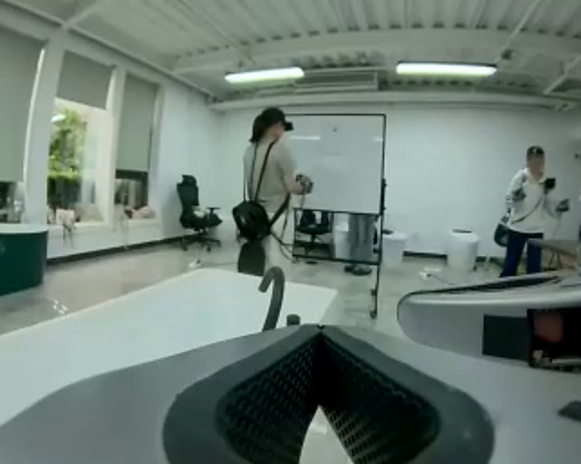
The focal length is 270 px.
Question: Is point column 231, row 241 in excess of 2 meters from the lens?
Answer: yes

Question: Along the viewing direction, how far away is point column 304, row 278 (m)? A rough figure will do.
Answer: 3.1

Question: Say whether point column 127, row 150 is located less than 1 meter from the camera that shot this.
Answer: no

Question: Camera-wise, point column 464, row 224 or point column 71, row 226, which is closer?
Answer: point column 71, row 226

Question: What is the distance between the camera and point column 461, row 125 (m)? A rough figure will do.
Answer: 3.5

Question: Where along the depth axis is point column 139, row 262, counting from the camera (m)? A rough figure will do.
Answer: 3.2

